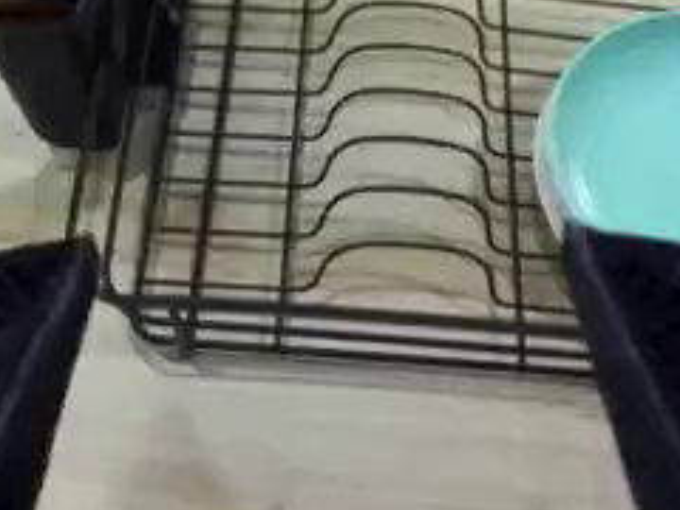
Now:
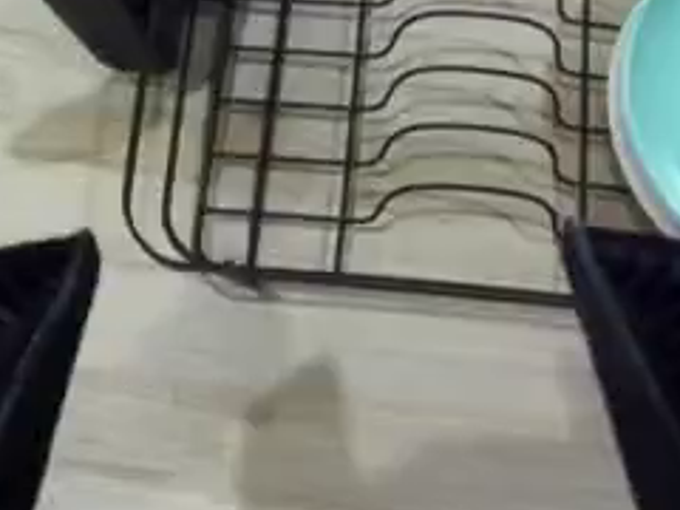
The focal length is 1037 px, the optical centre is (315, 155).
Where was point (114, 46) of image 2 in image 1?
[56, 111]
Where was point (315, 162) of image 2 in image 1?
[254, 236]
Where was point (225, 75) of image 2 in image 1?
[164, 156]
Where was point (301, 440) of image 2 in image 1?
out of view
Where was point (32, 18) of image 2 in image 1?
out of view
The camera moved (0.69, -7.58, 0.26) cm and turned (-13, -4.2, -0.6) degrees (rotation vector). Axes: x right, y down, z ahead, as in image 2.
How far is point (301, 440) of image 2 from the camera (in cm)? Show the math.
Same point in image 1: out of view, so can't triangulate
Depth by eye ≈ 45.6 cm
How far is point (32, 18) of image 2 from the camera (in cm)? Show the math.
Same point in image 1: out of view, so can't triangulate
Depth by eye ≈ 52.3 cm
